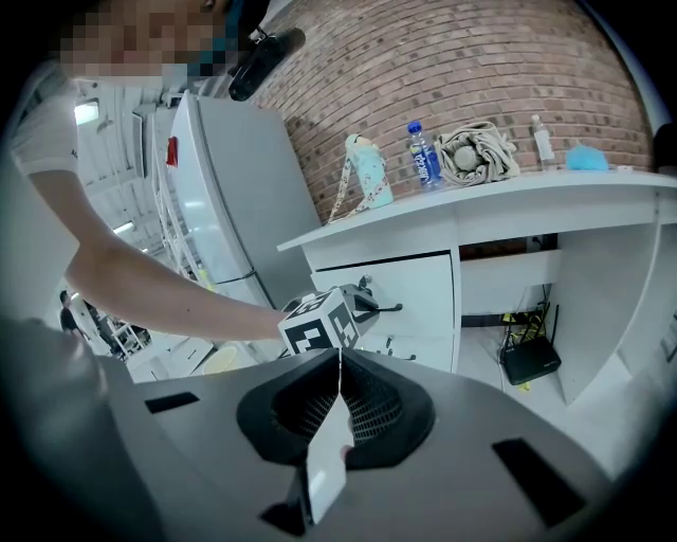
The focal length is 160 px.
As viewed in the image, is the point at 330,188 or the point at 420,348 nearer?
the point at 420,348

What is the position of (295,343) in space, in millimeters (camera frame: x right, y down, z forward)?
(-46, 76, 158)

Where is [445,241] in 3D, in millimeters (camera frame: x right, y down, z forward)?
(168, -47, 223)

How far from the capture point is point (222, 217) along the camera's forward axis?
46.3 cm

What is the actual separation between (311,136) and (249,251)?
2.424 feet

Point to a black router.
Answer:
(531, 360)

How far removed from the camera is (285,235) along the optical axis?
0.691m

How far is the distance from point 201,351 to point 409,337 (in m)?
1.901

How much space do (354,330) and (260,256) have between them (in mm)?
528

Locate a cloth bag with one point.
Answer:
[477, 149]

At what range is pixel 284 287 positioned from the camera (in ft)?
2.171

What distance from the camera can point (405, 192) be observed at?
66.8cm

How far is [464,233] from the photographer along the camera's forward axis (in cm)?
20.9

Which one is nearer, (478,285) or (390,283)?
(390,283)

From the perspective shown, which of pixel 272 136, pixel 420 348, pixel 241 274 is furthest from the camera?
pixel 272 136

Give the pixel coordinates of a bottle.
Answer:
(423, 157)

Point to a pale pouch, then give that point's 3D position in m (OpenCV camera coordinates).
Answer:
(364, 170), at (0.067, -0.267, 0.380)

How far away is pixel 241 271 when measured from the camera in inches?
20.35

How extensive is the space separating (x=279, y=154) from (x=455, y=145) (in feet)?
2.737

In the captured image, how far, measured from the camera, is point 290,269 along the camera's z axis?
2.291ft

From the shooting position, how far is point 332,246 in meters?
0.337
